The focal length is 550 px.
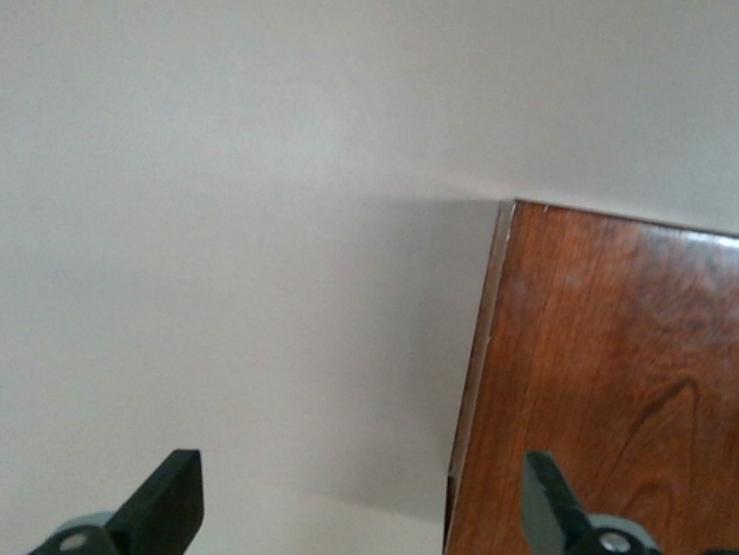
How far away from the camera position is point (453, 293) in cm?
64.4

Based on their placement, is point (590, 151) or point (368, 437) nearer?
point (590, 151)

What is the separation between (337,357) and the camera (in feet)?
2.232

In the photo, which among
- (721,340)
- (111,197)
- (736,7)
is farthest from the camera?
(111,197)

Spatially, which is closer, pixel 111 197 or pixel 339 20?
pixel 339 20

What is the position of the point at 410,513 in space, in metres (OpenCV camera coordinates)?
(0.052, 0.298, 0.688)

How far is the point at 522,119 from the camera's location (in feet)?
1.989

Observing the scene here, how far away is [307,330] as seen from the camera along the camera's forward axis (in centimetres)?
68.3

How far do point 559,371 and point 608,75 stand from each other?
14.00 inches

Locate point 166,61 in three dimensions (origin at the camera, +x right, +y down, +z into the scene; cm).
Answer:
(-24.8, -26.5, 67.4)

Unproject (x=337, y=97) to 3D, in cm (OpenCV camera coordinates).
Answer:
(-3.8, -21.1, 64.2)

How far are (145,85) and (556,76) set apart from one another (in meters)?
0.493

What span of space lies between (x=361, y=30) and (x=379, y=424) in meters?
0.472

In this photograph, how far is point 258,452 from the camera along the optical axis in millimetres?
716

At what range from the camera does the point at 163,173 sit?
69.3 centimetres

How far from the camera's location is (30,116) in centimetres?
71.5

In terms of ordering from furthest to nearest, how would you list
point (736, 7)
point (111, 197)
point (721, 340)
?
point (111, 197)
point (736, 7)
point (721, 340)

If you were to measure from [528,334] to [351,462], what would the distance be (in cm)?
36.1

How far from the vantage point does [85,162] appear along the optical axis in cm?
71.0

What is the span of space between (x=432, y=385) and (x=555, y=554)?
549 millimetres

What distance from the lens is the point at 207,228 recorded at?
692mm

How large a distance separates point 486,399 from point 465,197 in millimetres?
270

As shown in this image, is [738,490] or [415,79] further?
[415,79]
